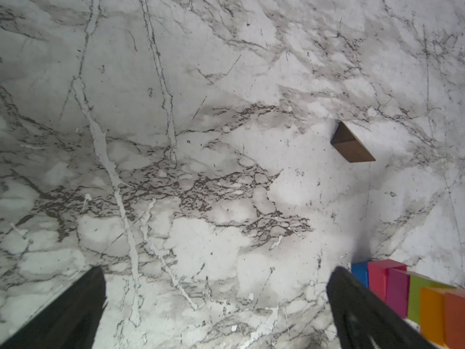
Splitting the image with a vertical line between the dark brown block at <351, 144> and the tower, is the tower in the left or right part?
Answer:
right
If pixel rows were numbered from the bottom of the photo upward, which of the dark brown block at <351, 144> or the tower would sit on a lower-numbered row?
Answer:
the tower
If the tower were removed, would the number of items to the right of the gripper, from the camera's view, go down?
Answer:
yes
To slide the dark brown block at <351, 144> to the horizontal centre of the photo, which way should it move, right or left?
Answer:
left
